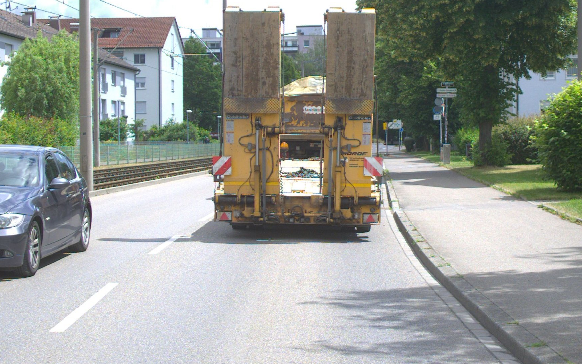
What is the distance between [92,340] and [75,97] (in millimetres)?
62763

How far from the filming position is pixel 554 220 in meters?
19.0

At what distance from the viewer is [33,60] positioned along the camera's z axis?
2707 inches

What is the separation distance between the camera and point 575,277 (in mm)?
11612

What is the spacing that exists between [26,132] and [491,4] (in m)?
22.6

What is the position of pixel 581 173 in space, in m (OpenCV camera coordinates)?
(6.45, -0.20, 25.42)

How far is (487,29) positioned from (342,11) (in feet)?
89.1

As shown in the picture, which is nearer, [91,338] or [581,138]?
[91,338]

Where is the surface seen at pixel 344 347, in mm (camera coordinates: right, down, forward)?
(396, 1226, 8539)

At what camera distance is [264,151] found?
16681 millimetres

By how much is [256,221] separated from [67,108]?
53.9 m

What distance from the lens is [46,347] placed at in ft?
26.8

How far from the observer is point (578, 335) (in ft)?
27.7

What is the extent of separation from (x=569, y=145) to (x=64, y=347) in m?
19.1

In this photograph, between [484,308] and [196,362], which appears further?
[484,308]

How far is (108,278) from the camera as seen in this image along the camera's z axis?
12057 millimetres

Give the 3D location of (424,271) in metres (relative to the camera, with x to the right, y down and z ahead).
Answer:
(1.56, 1.04, 13.36)

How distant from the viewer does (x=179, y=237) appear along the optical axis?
677 inches

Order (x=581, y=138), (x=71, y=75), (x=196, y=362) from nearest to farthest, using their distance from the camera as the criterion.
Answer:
1. (x=196, y=362)
2. (x=581, y=138)
3. (x=71, y=75)

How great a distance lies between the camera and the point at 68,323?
9.33 meters

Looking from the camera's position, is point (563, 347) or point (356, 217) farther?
point (356, 217)

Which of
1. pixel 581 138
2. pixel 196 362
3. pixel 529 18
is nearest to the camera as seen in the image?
pixel 196 362

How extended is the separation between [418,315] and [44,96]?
199 ft
